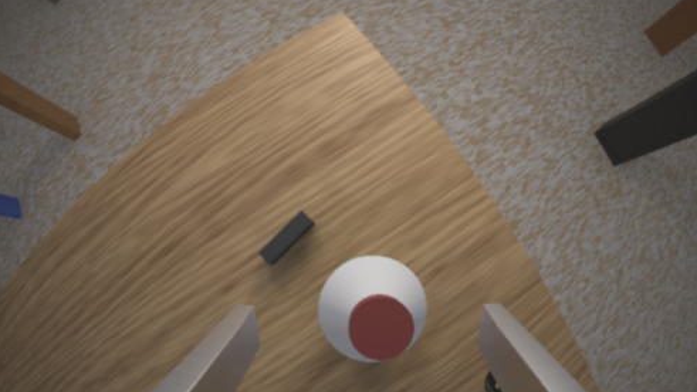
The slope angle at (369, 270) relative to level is 60 degrees.
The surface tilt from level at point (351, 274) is 60 degrees.
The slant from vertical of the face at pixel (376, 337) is 90 degrees.
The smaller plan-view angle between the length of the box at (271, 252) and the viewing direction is 46 degrees.
